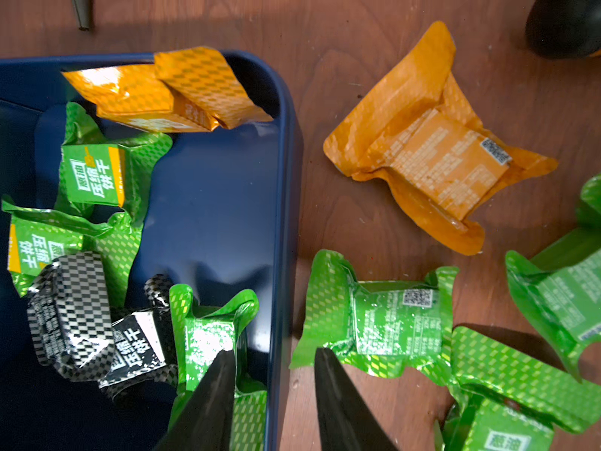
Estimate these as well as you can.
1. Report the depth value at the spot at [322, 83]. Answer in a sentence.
The spot at [322, 83] has a depth from the camera of 14.1 cm.
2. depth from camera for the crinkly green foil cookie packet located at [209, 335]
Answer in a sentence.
The crinkly green foil cookie packet located at [209, 335] is at a depth of 13.2 cm.
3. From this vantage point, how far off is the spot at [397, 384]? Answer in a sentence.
The range from the camera to the spot at [397, 384] is 15.2 cm.
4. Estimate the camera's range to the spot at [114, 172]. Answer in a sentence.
Seen from the camera, the spot at [114, 172] lies at a depth of 12.9 cm.
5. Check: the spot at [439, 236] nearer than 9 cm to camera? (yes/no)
no
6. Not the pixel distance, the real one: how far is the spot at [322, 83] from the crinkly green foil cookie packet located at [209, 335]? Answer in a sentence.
The spot at [322, 83] and the crinkly green foil cookie packet located at [209, 335] are 14.2 cm apart.
